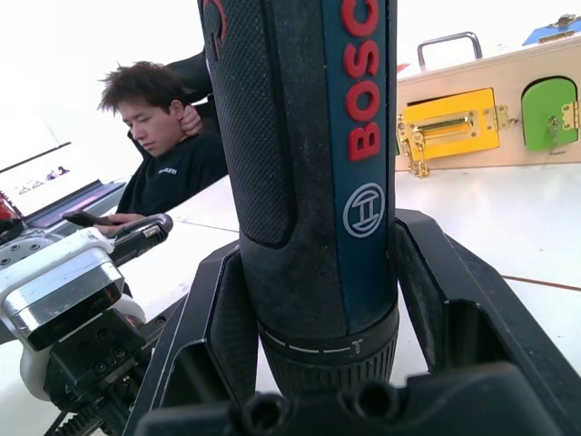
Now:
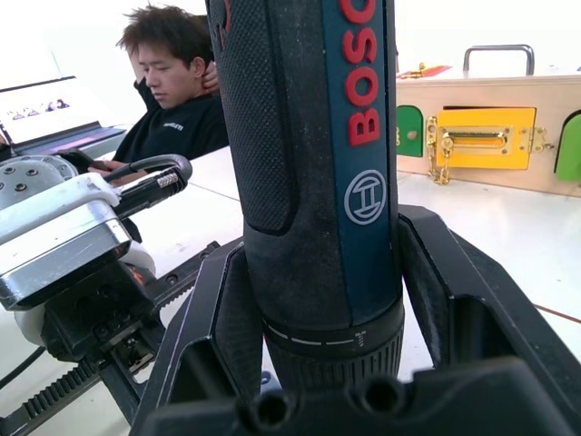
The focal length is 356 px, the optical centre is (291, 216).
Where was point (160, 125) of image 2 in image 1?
[155, 173]
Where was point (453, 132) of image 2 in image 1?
[421, 125]
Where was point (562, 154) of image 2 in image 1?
[527, 126]
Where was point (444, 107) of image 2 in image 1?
[408, 104]
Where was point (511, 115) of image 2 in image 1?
[472, 99]
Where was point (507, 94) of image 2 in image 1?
[463, 80]
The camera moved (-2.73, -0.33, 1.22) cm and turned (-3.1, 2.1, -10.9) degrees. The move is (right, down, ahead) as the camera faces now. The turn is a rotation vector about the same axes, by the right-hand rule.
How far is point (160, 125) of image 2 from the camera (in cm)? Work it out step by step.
Match in image 1: (155, 173)
Lens distortion: small
Corrected for the turn = (155, 173) rotated by (3.1, -2.1, 10.9) degrees = (151, 126)
Shift in x = 151 - 160 = -9 px, too small to triangulate
Depth ~ 95.0 cm
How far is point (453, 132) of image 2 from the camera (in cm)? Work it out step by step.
Match in image 1: (421, 125)
Lens distortion: small
Corrected for the turn = (421, 125) rotated by (3.1, -2.1, 10.9) degrees = (425, 131)
Shift in x = 425 - 453 = -28 px
Pixels from centre = 425 - 291 = 134 px
Depth = (focal length * move right - pixels from centre * move ahead) / shift = (356 * (-2.73) - 134 * 1.22) / (-28) = (-971.88 - 163.48) / (-28) = -1135.36 / (-28) = 40.5 cm
